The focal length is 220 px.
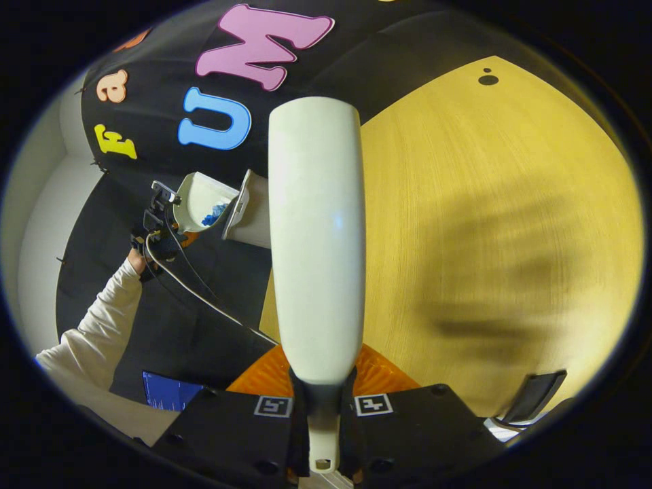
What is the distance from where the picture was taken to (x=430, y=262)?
0.981 feet

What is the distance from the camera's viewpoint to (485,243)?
0.714 ft

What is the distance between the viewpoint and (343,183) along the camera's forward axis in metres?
0.08

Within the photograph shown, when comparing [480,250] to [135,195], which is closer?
[480,250]

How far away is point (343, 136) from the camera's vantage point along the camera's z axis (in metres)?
0.08

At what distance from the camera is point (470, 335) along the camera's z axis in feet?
0.65

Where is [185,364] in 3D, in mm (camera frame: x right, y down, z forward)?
(-795, 776, 866)

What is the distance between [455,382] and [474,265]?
0.556 feet

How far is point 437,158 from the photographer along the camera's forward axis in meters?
0.33

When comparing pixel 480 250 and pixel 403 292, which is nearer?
pixel 480 250

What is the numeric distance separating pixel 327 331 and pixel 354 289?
23 millimetres

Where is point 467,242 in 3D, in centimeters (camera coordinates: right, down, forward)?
(18.7, -0.4, 24.4)

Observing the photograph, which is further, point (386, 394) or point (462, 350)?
point (462, 350)

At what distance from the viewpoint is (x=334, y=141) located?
7.6 centimetres

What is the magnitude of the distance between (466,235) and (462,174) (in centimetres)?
11.3

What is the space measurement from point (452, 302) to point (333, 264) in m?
0.24

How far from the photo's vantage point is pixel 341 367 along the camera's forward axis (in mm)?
84

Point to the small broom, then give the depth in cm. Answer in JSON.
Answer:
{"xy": [316, 230], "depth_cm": 7.8}
